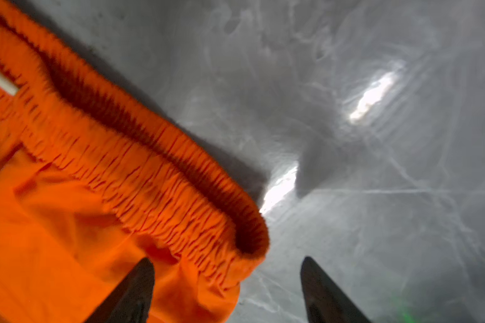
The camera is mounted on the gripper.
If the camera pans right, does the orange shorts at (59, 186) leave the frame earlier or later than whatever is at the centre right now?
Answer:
earlier
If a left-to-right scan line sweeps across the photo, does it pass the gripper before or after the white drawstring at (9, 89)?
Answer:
after
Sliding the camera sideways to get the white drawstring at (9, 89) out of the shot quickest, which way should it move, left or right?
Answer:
right
